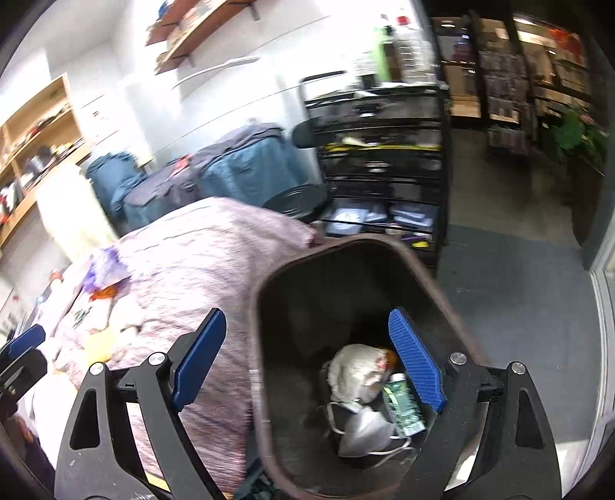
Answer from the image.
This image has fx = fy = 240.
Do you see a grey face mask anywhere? yes
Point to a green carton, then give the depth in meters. <402, 403>, 0.337m
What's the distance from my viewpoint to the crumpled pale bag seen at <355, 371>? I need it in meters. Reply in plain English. Depth: 0.376m.
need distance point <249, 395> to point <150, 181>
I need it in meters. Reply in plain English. ~2.015m
